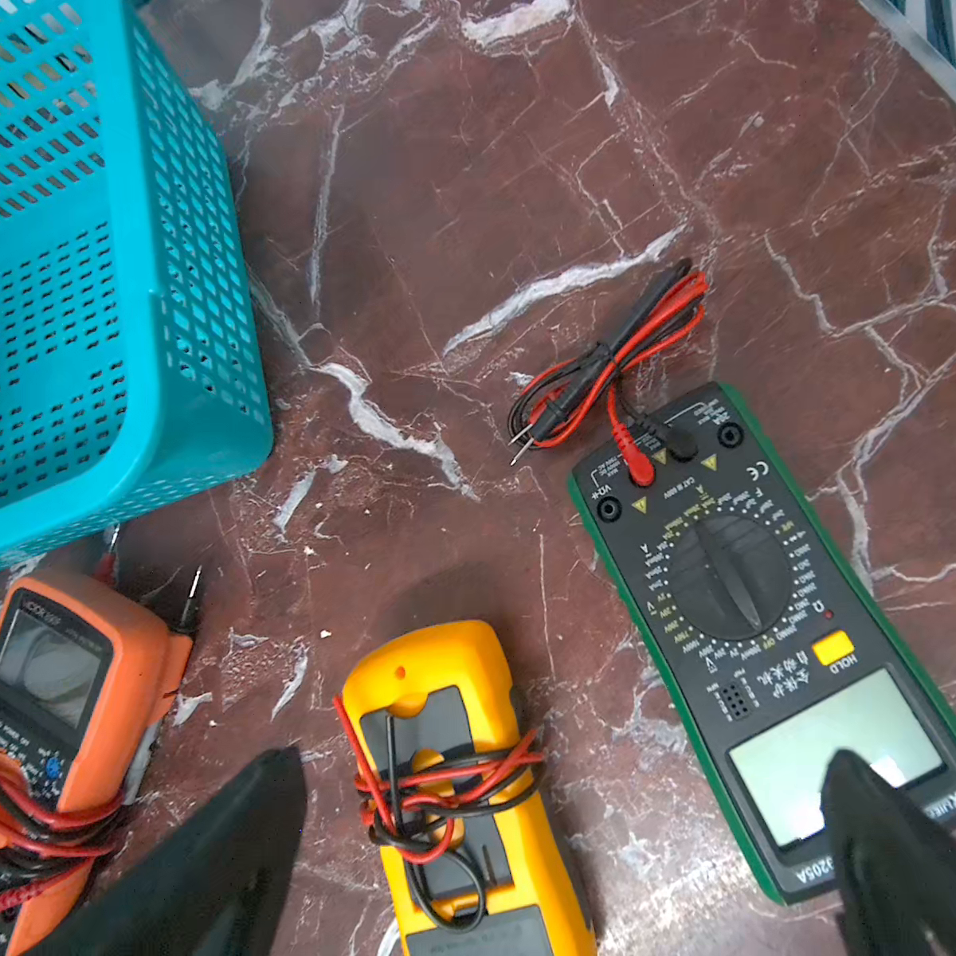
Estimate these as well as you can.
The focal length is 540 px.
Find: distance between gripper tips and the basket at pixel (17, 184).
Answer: I estimate 44.6 centimeters.
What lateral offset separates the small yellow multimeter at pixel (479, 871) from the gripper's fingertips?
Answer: From here, 2.9 centimeters to the left.
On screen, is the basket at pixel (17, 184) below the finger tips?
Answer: No.
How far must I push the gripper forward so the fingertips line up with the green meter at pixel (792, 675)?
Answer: Looks like 8.3 centimeters.
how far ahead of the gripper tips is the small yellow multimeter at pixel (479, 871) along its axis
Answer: The small yellow multimeter at pixel (479, 871): 5.5 centimeters.
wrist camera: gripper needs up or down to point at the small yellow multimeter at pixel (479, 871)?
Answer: Head down to aim at the small yellow multimeter at pixel (479, 871).
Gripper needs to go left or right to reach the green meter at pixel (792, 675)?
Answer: It's right for the green meter at pixel (792, 675).
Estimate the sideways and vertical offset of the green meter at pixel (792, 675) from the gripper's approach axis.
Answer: In gripper coordinates, pointing the fingers straight at the green meter at pixel (792, 675) calls for a shift of 8.6 centimeters to the right and 6.2 centimeters down.
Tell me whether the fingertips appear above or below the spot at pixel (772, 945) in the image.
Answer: In the image, the fingertips are above the spot at pixel (772, 945).
